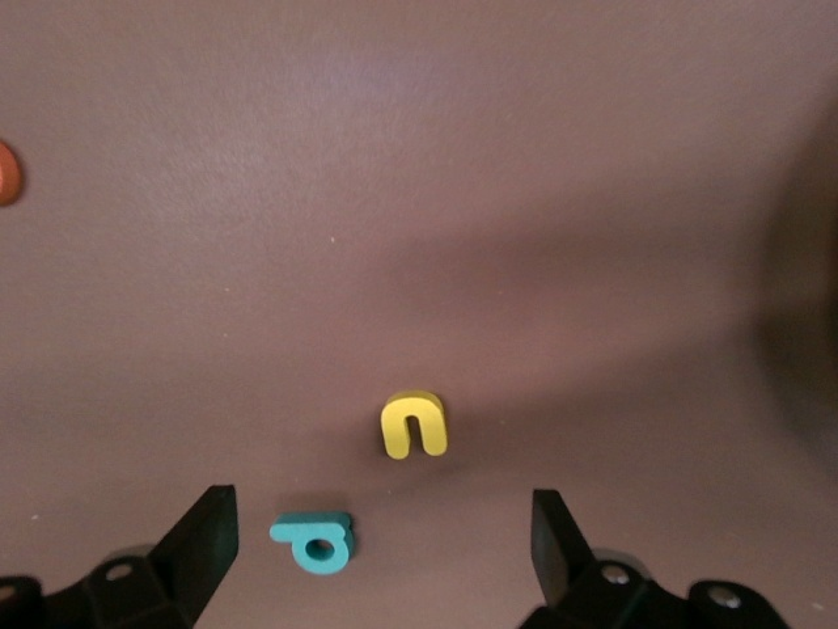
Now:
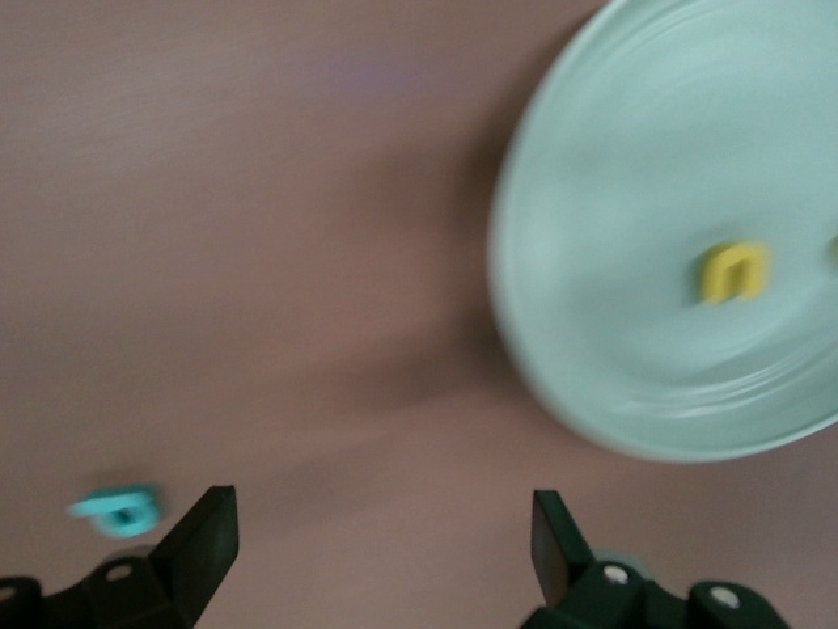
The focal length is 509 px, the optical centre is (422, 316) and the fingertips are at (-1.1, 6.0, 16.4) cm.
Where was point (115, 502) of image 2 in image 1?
[307, 531]
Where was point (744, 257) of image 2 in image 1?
out of view
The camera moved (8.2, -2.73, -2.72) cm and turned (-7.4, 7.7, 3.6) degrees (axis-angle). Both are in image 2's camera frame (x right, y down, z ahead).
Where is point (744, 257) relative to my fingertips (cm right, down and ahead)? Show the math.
In image 1: out of view, so can't triangulate
Depth by eye: about 20.3 cm
Right of the camera: about 13.0 cm
Down from the camera: about -2.4 cm
From the fingertips = (right, down, depth) - fingertips = (13.0, -2.4, 20.3) - (-1.1, 6.0, 16.4) = (14.1, -8.4, 3.9) cm
Would the fingertips close on that exact spot? no
